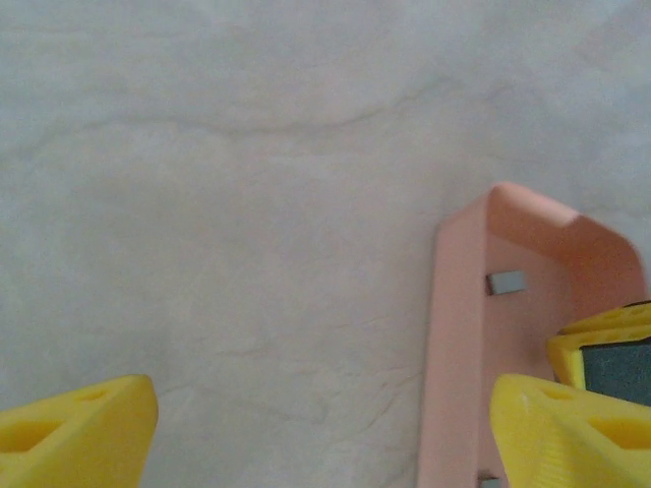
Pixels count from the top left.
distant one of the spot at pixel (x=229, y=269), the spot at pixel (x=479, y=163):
The spot at pixel (x=479, y=163)
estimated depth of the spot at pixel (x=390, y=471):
0.19 metres
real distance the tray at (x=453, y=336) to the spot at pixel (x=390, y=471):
0.07 metres
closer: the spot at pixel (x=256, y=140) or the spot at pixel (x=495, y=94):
The spot at pixel (x=256, y=140)
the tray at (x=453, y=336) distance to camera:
0.19 metres
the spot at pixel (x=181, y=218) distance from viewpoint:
0.18 metres
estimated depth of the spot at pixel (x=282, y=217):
0.20 metres
